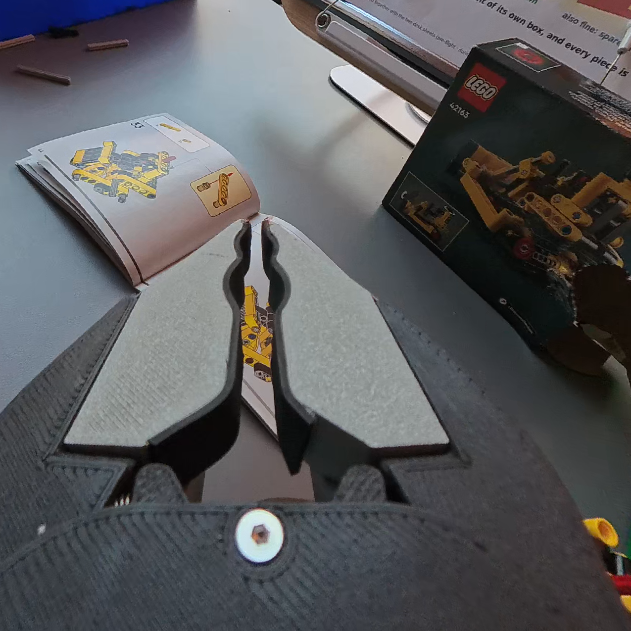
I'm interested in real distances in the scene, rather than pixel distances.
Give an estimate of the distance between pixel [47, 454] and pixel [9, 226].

196 mm

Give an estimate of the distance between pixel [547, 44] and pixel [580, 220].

143 mm

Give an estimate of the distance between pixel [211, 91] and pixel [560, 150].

266 mm

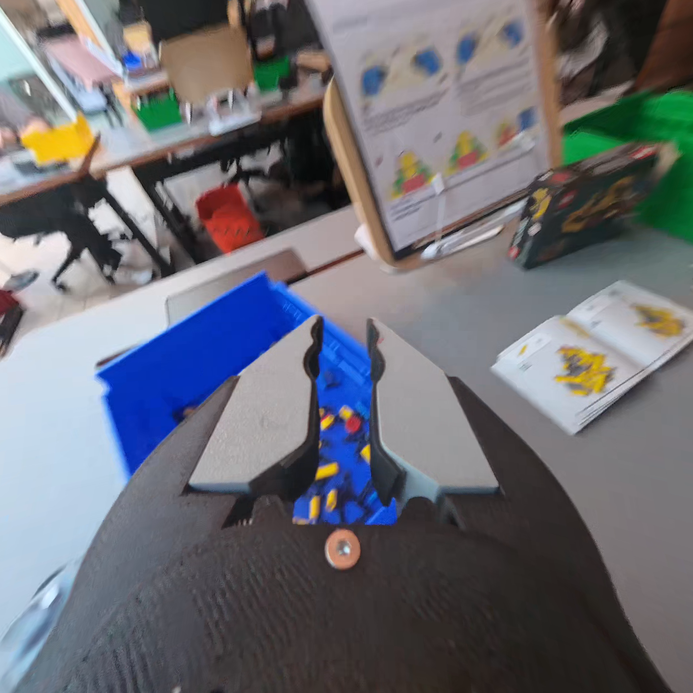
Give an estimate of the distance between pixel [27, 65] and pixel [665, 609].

7683 mm

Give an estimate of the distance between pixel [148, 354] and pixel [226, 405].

302 mm

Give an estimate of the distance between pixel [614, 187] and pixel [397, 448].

493 mm

